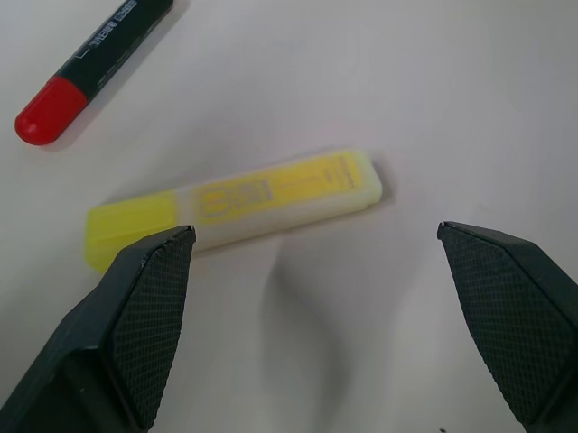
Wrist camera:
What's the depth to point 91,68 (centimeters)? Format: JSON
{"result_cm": 16.5}
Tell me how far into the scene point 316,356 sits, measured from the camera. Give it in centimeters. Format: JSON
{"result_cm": 11.2}
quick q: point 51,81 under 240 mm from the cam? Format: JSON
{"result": true}
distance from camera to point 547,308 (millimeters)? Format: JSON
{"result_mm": 61}
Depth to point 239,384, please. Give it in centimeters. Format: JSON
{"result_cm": 10.7}
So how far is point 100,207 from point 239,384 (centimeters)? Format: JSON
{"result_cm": 8.2}
